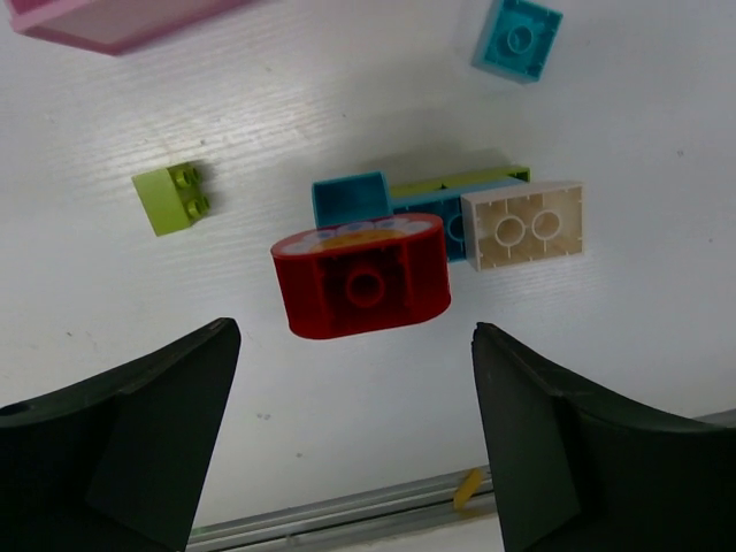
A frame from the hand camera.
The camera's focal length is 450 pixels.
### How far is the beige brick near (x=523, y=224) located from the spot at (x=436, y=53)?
approx 4.4 inches

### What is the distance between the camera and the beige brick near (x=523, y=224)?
Close to 7.5 inches.

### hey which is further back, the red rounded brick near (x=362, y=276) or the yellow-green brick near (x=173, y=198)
Looks like the yellow-green brick.

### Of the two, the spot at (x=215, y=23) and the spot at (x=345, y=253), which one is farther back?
Probably the spot at (x=215, y=23).

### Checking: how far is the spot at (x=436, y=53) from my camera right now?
Around 9.3 inches.

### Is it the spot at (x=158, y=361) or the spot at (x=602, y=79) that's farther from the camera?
The spot at (x=602, y=79).

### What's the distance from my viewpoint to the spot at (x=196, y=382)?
The camera is 4.4 inches from the spot at (x=196, y=382).

